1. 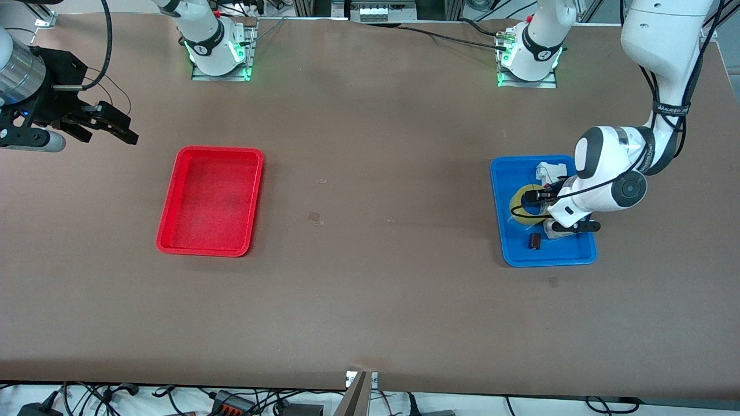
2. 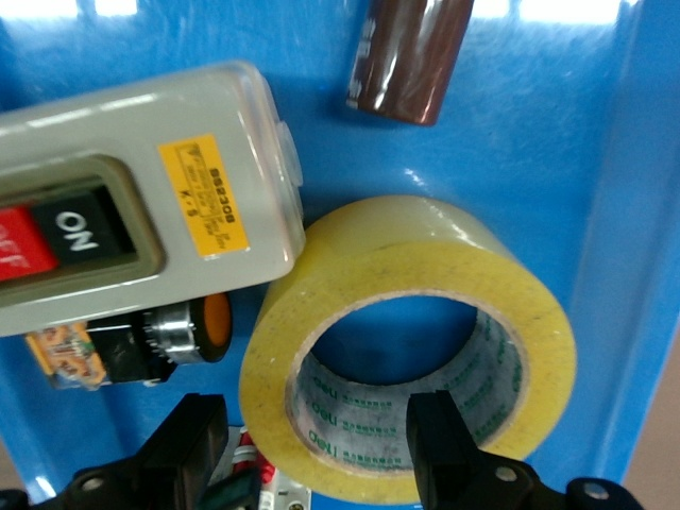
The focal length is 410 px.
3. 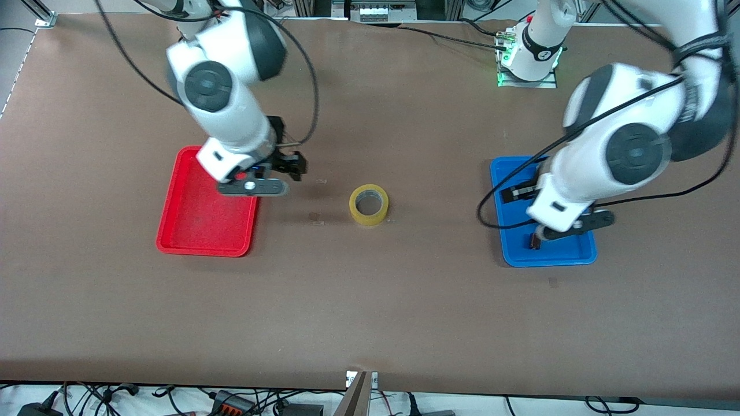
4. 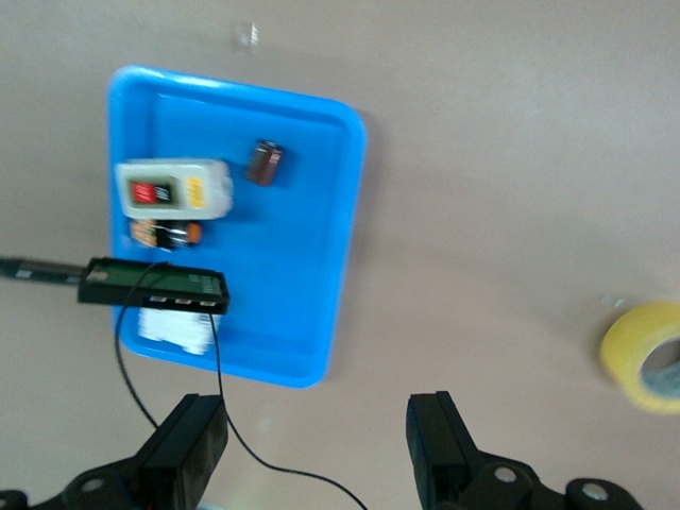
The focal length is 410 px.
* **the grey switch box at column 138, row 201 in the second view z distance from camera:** 0.10 m
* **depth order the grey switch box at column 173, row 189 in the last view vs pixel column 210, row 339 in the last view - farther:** pixel column 210, row 339 in the last view
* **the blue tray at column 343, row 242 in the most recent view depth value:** 0.43 m
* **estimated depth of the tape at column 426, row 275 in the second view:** 0.12 m
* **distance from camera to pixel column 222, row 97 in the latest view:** 0.40 m
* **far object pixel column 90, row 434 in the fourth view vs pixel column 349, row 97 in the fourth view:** pixel column 90, row 434 in the fourth view
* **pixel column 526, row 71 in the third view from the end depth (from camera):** 0.14 m
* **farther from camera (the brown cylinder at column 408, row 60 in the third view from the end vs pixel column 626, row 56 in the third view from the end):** pixel column 626, row 56 in the third view from the end
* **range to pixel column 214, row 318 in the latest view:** 0.50 m
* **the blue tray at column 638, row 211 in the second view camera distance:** 0.15 m
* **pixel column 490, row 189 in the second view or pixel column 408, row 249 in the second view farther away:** pixel column 490, row 189 in the second view
